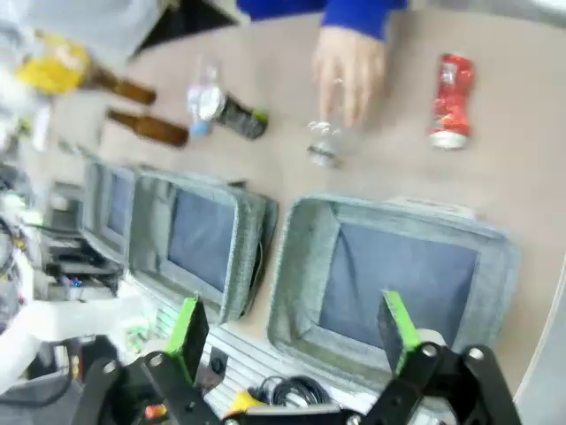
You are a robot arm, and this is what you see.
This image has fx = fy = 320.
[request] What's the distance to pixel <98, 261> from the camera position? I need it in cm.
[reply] Somewhere near 219.5cm.
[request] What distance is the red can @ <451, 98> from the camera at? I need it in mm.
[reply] Maybe 348mm.
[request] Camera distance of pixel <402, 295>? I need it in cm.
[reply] I'd say 39.7cm.
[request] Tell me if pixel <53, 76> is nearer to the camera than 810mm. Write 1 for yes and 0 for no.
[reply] 0
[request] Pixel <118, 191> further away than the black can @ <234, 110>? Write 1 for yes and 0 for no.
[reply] 1
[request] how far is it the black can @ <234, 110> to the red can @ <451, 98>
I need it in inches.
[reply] Approximately 12.4in.
